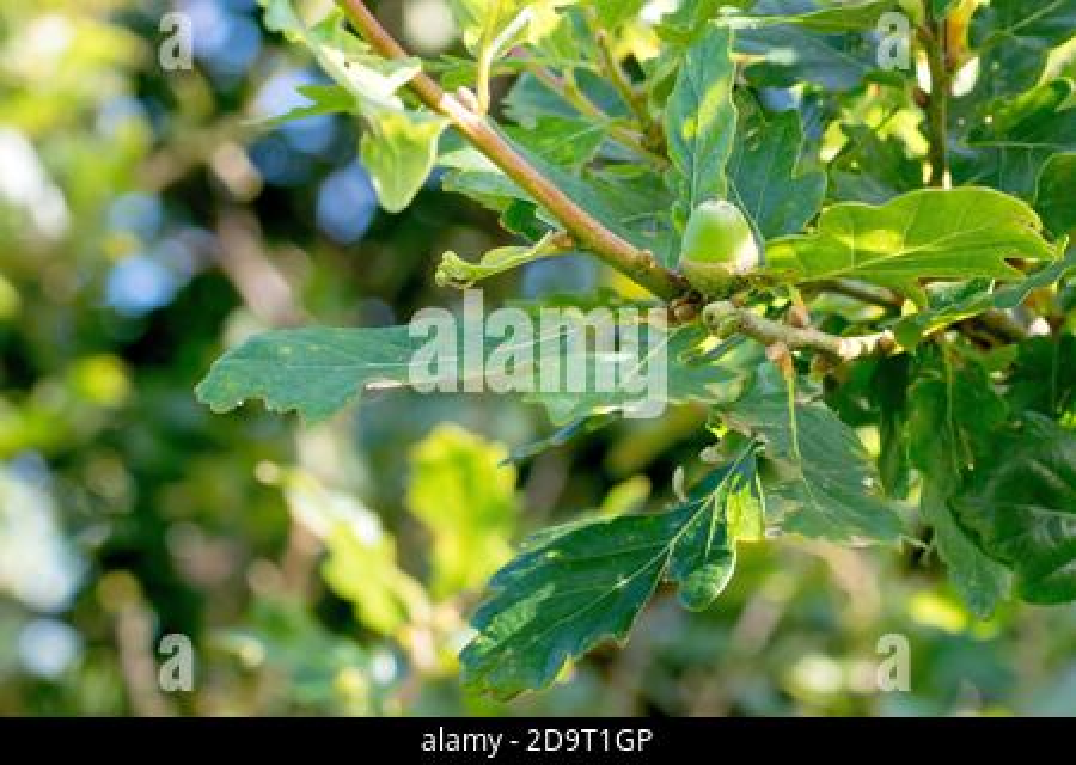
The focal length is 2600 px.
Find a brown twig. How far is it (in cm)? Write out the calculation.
Position in the image: (795, 335)
Opposite edges: (704, 316), (895, 352)
Apparent size = √((895 - 704)² + (352 - 316)²) = 194 px
Physical size ≈ 3.7 cm
Depth = focal length · physical size / apparent size = 2600 · 3.7 / 194 = 49.6 cm
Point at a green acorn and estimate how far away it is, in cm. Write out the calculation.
Position in the image: (718, 247)
Opposite edges: (706, 292), (728, 202)
Apparent size = √((728 - 706)² + (292 - 202)²) = 93 px
Physical size ≈ 1.7 cm
Depth = focal length · physical size / apparent size = 2600 · 1.7 / 93 = 47.5 cm
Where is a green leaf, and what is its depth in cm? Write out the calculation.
Position in the image: (479, 366)
Opposite edges: (202, 381), (756, 352)
Apparent size = √((756 - 202)² + (381 - 352)²) = 555 px
Physical size ≈ 10.8 cm
Depth = focal length · physical size / apparent size = 2600 · 10.8 / 555 = 50.6 cm
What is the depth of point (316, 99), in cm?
51.7
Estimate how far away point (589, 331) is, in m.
0.521
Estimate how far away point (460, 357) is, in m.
0.494
